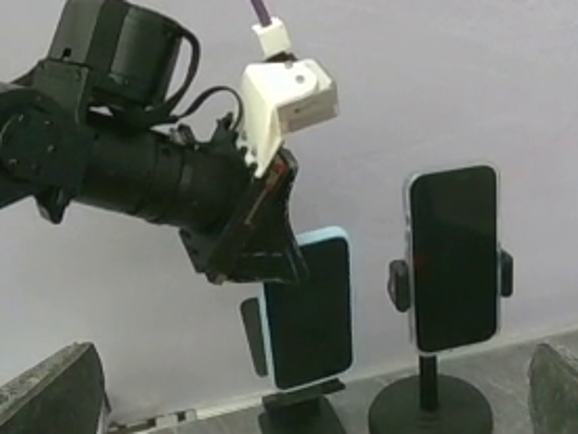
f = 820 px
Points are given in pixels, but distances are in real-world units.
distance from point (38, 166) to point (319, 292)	26 cm
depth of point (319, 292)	63 cm
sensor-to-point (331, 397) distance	79 cm
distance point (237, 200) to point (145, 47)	11 cm
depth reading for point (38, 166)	43 cm
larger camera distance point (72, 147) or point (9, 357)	point (9, 357)
